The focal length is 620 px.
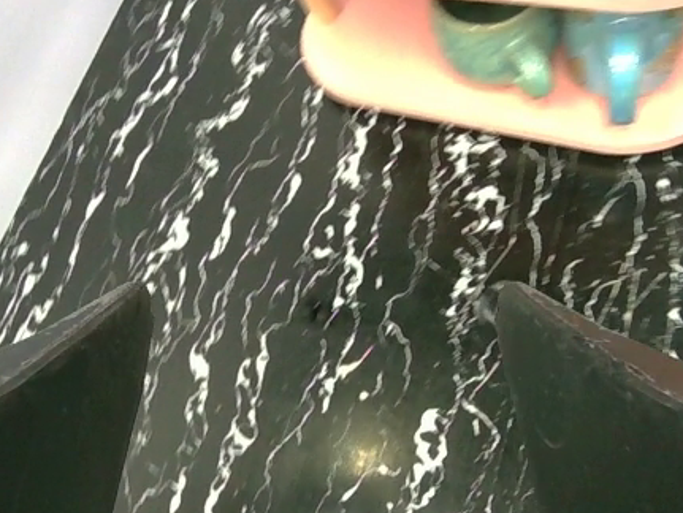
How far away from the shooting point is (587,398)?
0.10 m

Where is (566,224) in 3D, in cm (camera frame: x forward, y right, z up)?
(50.0, 18.0, 2.6)

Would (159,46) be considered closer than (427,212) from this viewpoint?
No

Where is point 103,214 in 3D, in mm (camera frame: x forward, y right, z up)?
(669, -260, 46)

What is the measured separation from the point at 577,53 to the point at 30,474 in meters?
0.46

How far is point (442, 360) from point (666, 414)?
42.6 centimetres

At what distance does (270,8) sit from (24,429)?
67.8cm

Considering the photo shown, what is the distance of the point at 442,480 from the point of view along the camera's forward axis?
18.40 inches

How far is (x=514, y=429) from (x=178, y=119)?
1.536ft

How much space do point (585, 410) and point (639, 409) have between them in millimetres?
18

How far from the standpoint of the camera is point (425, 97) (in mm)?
550

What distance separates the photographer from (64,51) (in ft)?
2.52

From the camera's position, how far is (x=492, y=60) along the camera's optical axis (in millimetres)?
476

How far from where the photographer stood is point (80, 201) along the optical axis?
0.69 meters

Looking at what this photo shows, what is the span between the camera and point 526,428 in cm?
13.1

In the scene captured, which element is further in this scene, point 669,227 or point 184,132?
point 184,132

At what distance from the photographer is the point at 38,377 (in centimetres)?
9.3

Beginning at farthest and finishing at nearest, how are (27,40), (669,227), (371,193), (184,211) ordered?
(27,40) > (184,211) > (371,193) > (669,227)

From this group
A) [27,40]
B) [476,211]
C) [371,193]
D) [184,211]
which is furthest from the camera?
[27,40]

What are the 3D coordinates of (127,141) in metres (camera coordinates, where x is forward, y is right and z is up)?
(0.694, -0.244, 0.131)

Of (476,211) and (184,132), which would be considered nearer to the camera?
(476,211)

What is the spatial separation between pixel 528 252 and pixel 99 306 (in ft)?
1.40

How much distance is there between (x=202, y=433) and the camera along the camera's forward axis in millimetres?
544
